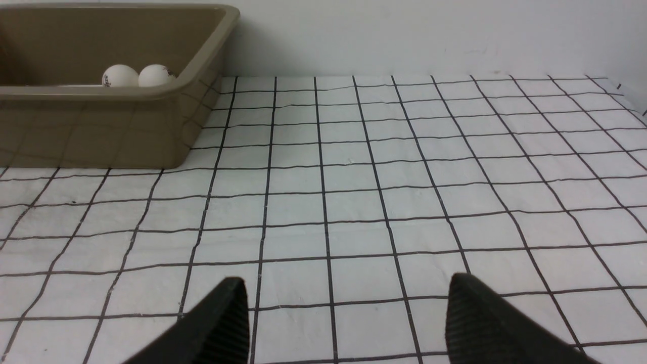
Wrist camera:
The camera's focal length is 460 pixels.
I want to know how far the box at <101, 126> is from the camera. (in inches) Answer: 14.9 inches
Determine whether point <478, 321> is positioned farther from the camera than point <618, 60>. Write 1 for yes and 0 for no. Answer: 0
Need depth of point <58, 234> from the camera. (in inches) Answer: 13.8 inches
